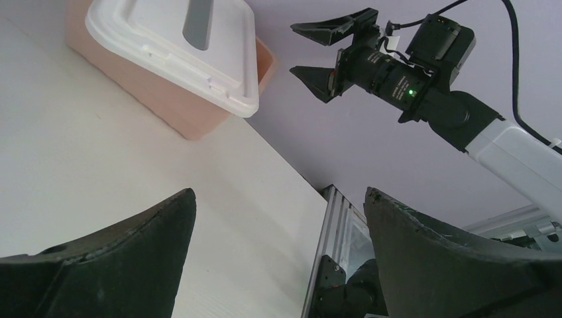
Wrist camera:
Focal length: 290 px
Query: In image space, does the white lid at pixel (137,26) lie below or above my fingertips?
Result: above
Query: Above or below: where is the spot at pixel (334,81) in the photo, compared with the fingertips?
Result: above
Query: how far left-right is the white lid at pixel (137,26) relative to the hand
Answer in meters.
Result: 0.15 left
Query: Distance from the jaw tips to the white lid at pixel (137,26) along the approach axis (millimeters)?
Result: 224
